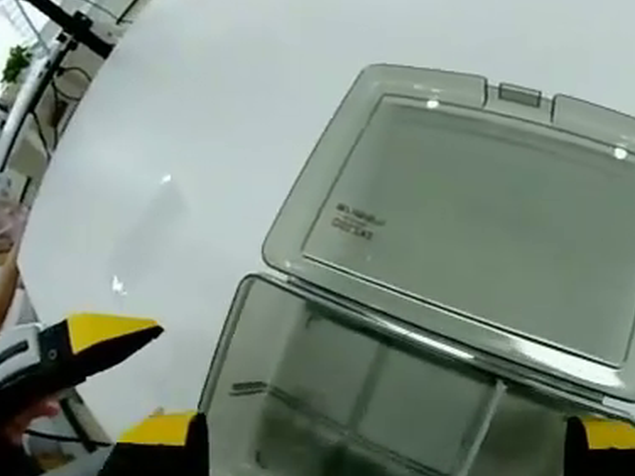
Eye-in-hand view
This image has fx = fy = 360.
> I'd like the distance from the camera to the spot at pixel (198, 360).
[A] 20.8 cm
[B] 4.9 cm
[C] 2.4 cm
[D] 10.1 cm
A
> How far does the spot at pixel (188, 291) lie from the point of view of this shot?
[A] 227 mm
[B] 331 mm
A
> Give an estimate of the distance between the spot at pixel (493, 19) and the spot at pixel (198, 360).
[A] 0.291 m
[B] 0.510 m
A
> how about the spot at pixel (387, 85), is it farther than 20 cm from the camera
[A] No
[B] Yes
A
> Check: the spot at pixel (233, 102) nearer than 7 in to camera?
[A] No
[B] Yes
A
